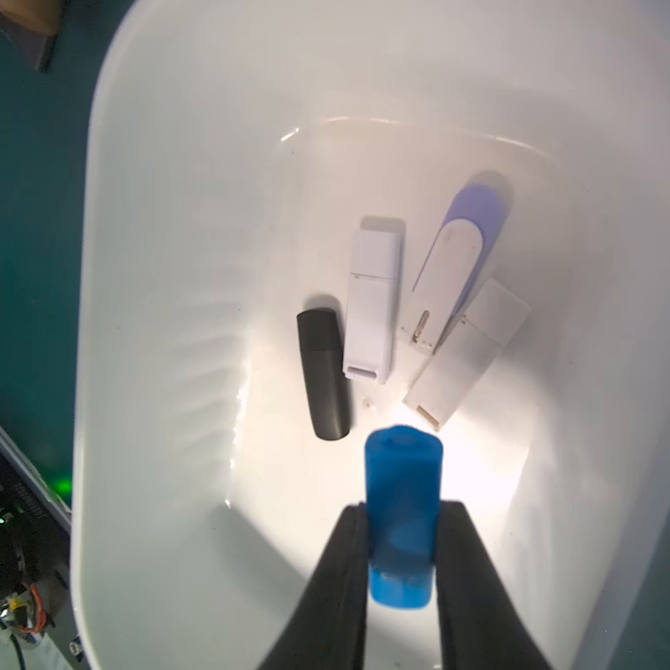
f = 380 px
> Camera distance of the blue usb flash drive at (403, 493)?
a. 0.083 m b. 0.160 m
a
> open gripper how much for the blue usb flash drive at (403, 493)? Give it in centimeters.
1.5 cm
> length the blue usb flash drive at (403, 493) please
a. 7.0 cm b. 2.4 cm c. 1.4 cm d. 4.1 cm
d
